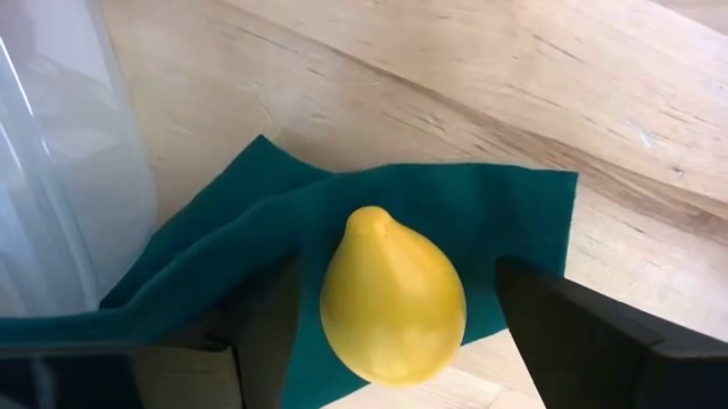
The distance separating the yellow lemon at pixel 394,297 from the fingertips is 0.009 m.
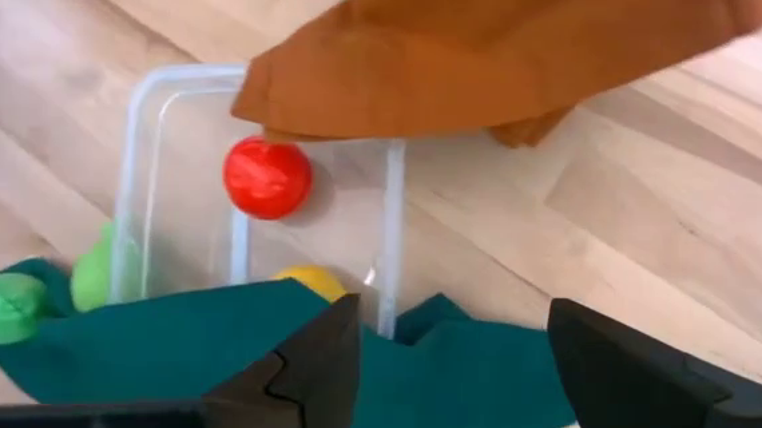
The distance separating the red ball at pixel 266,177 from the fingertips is 0.200 m.
